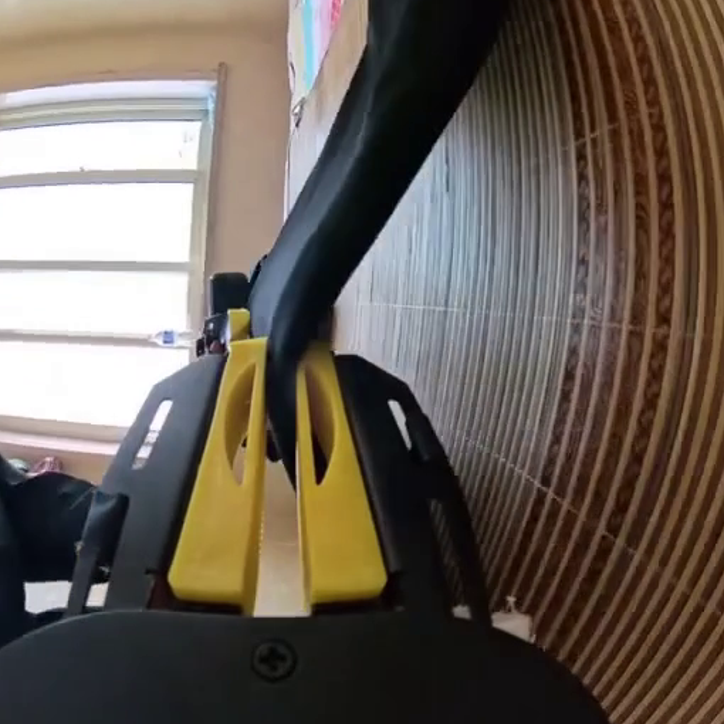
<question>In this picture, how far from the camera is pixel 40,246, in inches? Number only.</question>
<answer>61.7</answer>
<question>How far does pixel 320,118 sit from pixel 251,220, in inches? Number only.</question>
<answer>38.0</answer>
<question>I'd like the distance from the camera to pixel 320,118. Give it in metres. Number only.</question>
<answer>0.738</answer>
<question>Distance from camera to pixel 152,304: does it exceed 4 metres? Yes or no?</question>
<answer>no</answer>
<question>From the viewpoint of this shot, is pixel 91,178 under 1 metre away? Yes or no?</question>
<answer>no</answer>
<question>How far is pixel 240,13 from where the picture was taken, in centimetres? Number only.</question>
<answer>129.0</answer>
